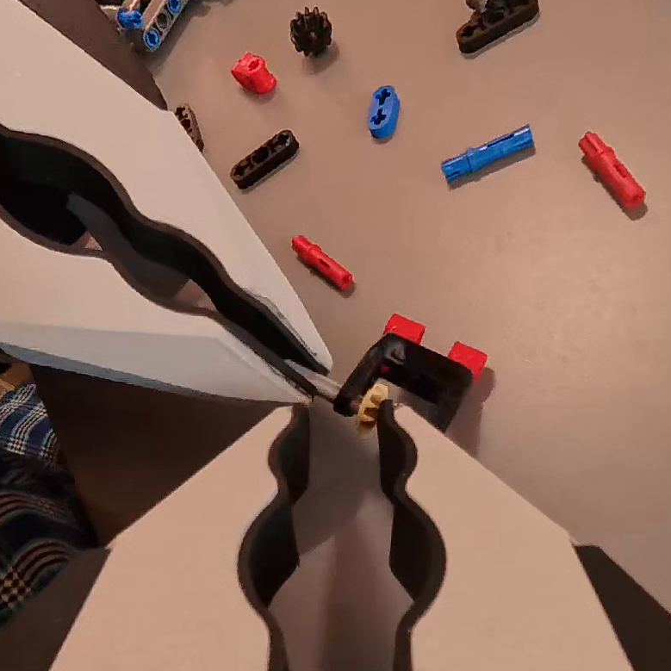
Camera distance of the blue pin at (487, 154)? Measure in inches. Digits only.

7.6

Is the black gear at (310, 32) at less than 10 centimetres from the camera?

no

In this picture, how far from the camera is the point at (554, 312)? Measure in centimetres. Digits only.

16.8

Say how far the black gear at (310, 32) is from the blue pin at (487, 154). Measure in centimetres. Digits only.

8.3

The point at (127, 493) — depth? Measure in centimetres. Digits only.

19.7

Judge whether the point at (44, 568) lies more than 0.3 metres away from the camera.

no

